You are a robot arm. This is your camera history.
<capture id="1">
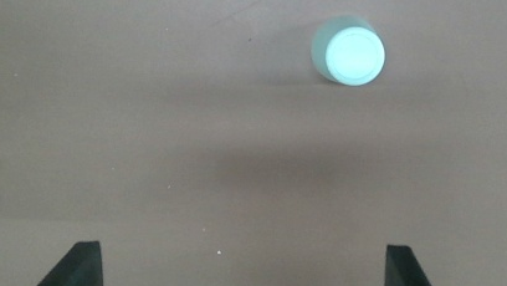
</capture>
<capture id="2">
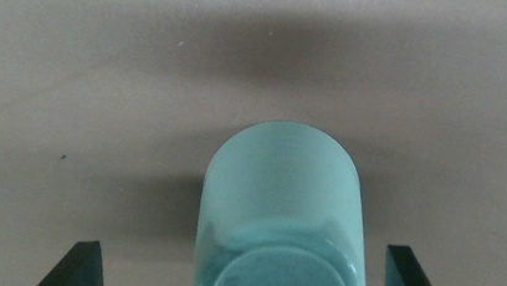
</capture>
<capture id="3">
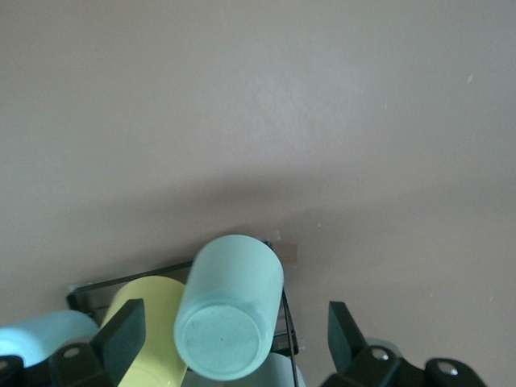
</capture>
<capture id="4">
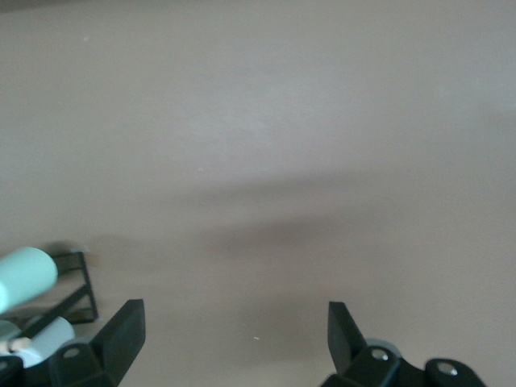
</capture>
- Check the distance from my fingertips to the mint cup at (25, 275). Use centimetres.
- Approximately 41.6 cm
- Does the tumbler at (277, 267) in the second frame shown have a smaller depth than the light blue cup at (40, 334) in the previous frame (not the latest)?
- Yes
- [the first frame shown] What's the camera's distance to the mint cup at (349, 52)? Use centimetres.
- Approximately 45.0 cm
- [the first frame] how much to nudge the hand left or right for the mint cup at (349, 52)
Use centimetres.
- Right: 7.8 cm
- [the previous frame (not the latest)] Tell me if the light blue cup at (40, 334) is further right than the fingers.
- No
